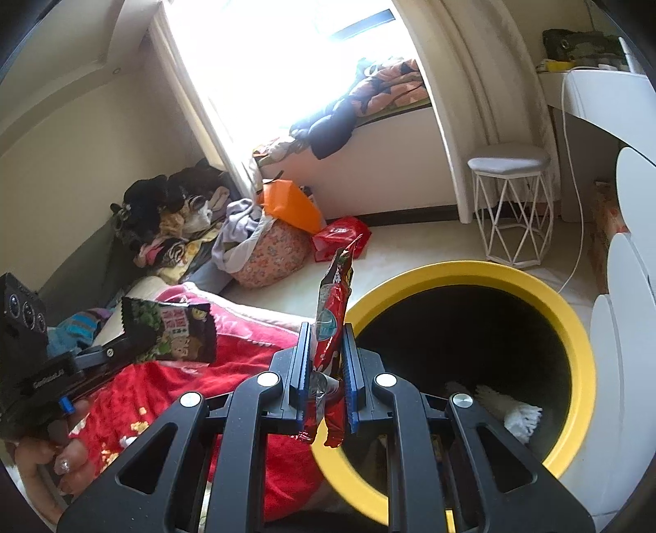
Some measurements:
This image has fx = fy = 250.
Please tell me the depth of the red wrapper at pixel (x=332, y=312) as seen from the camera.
11.4 cm from the camera.
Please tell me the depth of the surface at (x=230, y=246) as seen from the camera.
149.8 cm from the camera.
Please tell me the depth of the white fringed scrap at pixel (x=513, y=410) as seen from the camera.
19.4 cm from the camera.
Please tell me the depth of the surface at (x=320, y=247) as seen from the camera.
153.7 cm from the camera.
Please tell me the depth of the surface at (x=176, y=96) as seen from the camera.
138.5 cm from the camera.
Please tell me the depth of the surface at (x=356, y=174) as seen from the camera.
142.2 cm from the camera.
